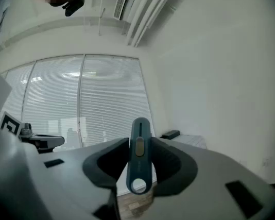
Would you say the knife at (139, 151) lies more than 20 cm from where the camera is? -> no
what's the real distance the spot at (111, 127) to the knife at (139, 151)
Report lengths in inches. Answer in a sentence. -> A straight line from the spot at (111, 127) to the knife at (139, 151) would be 40.0 in long.
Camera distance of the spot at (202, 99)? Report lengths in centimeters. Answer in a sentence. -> Seen from the camera, the spot at (202, 99) lies at a depth of 71.8 cm.
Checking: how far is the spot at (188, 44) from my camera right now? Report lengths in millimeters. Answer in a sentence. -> The distance between the lens and the spot at (188, 44) is 663 mm.
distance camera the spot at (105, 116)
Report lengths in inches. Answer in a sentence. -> Looking through the camera, the spot at (105, 116) is about 40.2 in away.
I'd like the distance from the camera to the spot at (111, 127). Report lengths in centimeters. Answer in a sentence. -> The spot at (111, 127) is at a depth of 102.9 cm.
